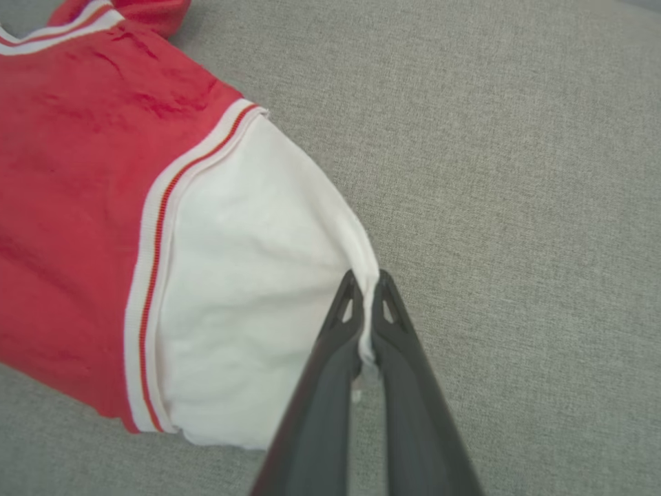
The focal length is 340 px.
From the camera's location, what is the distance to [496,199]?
18.3 centimetres

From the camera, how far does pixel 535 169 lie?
0.19 m

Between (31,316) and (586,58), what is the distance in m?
0.35

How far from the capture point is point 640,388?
0.521 ft

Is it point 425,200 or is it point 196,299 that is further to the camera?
point 425,200

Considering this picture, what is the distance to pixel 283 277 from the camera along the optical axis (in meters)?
0.14

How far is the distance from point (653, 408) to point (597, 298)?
0.200 ft

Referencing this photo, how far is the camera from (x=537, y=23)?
0.23 metres

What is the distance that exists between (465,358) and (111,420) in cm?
17.2

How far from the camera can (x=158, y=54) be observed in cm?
17.2

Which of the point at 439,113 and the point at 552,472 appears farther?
the point at 439,113

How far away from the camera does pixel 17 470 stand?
0.16 m

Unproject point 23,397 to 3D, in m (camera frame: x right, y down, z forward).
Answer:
(-0.150, 0.073, 0.168)

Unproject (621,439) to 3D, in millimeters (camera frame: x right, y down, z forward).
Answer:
(144, 95, 153)

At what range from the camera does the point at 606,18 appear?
230 millimetres

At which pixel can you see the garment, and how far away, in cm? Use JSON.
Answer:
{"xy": [17, 171], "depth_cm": 16.5}

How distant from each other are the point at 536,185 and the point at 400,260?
93 millimetres

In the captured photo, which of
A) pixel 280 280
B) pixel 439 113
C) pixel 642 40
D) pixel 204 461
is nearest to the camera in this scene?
pixel 280 280
